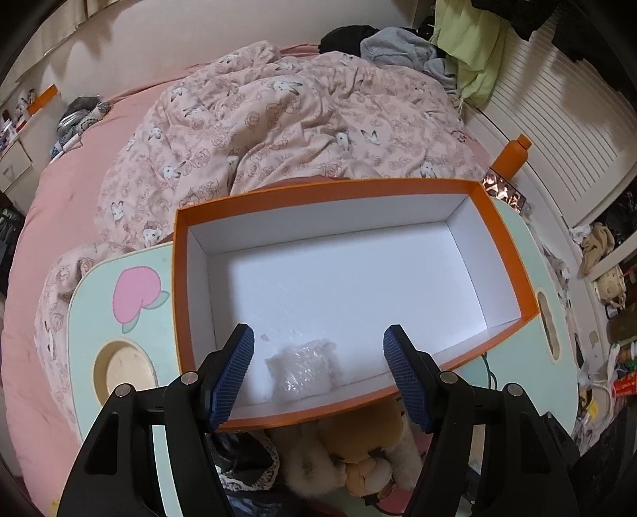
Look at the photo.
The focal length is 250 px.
What's the distance from my viewpoint to the surface at column 171, row 123, in mm? Number only. Answer: 540
Looking at this photo, what's the depth of the surface at column 440, row 202, in mm? Number only. Answer: 196
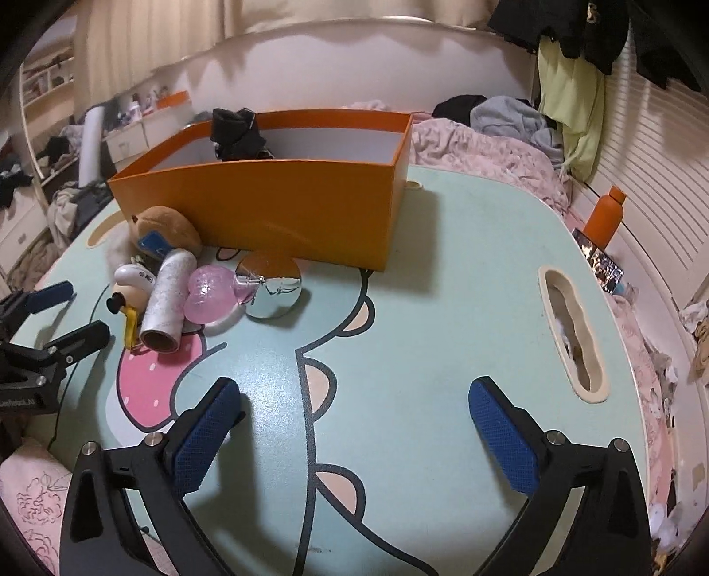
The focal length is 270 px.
What's the distance from my viewpoint to the surface at column 461, row 243, in mm? Number only. Answer: 186
Looking at this photo, what's the depth of the surface at column 173, row 445, in mm? Number only. Answer: 60
